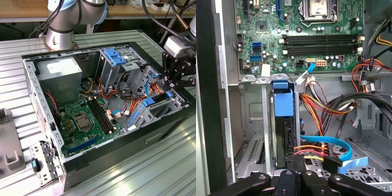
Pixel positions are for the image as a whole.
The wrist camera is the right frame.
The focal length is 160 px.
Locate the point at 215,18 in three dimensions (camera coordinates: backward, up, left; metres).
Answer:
(-0.159, 0.081, 0.080)

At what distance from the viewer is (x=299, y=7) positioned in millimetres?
313

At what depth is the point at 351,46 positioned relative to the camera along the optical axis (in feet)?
1.069

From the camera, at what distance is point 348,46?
325 millimetres

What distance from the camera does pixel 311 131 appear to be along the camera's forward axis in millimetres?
352

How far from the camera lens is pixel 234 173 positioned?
0.178m

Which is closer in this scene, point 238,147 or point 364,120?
point 238,147

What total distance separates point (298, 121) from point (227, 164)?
96mm

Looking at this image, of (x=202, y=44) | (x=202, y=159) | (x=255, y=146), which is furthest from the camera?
(x=202, y=159)

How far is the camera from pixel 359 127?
1.009 ft

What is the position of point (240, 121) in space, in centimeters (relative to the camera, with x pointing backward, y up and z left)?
(-32.4, -4.8, 11.0)

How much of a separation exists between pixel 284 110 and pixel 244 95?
0.175 meters

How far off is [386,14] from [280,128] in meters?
0.284

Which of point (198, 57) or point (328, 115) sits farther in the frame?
point (328, 115)

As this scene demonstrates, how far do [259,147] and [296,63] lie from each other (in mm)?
173

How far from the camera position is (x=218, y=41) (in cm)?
16.2

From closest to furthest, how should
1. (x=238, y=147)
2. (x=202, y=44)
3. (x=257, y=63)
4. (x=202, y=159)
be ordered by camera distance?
(x=202, y=44) < (x=238, y=147) < (x=257, y=63) < (x=202, y=159)

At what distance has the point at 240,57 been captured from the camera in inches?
12.28

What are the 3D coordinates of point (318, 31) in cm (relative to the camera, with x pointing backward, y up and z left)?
(-32.1, 13.0, -4.6)

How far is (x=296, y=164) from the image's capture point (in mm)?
141

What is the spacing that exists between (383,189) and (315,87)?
0.669ft

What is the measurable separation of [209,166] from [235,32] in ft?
0.793

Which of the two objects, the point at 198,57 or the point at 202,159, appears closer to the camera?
the point at 198,57
